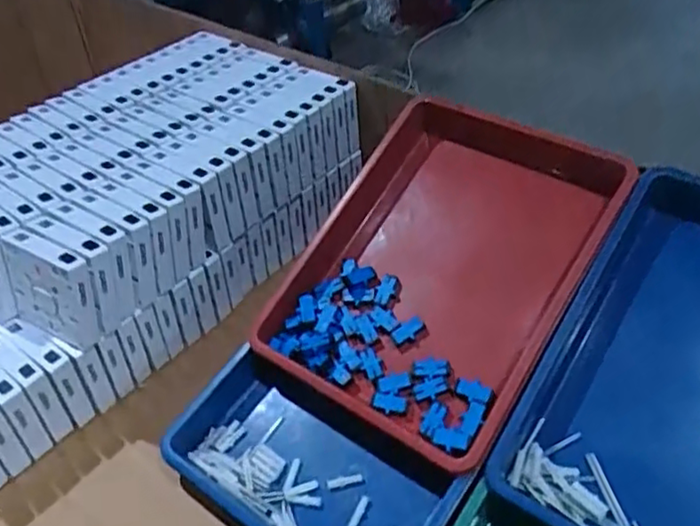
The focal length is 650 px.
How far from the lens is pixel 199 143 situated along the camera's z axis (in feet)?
2.221

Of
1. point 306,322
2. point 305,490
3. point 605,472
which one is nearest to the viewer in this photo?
point 605,472

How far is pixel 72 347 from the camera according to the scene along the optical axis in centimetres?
58.3

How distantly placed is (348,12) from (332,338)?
1937 mm

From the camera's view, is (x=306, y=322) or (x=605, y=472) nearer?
(x=605, y=472)

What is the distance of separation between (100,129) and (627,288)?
549mm

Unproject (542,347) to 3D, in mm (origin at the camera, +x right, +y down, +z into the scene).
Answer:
(155, 69, 525)

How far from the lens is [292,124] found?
689mm

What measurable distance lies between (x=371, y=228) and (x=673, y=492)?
0.363m

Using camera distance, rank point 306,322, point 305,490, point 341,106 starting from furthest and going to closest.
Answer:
1. point 341,106
2. point 306,322
3. point 305,490

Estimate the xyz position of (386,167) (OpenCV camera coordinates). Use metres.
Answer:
(0.038, -0.098, 0.668)

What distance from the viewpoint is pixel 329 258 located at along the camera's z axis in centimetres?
67.0

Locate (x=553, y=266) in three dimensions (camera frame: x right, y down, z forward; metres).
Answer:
(0.182, 0.004, 0.579)

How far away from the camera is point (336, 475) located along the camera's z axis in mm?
554

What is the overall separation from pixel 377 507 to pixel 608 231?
0.300 meters

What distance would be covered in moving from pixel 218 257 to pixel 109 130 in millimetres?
182

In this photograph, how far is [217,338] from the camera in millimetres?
694

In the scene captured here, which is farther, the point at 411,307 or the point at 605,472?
the point at 411,307

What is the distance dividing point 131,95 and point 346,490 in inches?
19.35

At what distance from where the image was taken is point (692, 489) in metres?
0.486

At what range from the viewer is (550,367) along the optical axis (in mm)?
531

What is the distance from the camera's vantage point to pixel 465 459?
1.629 feet
